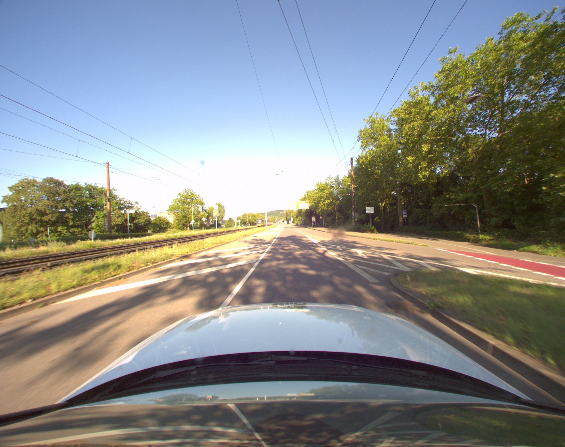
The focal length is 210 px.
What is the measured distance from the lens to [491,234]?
1437 centimetres

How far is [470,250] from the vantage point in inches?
466

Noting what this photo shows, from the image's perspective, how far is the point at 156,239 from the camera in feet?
70.7

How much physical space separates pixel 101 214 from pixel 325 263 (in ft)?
178

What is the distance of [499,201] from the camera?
1675 centimetres

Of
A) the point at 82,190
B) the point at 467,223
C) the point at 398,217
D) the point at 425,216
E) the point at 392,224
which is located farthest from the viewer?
the point at 82,190

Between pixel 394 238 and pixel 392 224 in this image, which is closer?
pixel 394 238

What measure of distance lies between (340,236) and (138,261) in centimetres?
1946

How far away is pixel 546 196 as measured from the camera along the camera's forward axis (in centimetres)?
1161

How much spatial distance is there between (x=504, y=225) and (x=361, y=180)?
22955 millimetres

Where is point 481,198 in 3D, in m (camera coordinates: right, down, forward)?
(16.13, -1.95, 17.50)

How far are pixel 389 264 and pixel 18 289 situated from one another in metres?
9.84

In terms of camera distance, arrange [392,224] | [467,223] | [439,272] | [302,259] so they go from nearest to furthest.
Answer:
1. [439,272]
2. [302,259]
3. [467,223]
4. [392,224]

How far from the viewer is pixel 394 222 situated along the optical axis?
35218 mm

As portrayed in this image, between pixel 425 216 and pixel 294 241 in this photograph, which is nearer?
pixel 294 241

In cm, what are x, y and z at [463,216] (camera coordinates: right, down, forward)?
(1501, -50, 1797)

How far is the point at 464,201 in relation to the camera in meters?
18.3

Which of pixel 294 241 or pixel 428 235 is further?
pixel 428 235

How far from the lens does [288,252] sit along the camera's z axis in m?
11.1

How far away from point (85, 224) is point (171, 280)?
5911 cm

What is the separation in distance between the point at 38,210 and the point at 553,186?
61352 millimetres

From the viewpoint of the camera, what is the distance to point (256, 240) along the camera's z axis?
1917cm

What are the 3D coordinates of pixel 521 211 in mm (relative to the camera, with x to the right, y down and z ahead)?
(16307, -739, 14651)
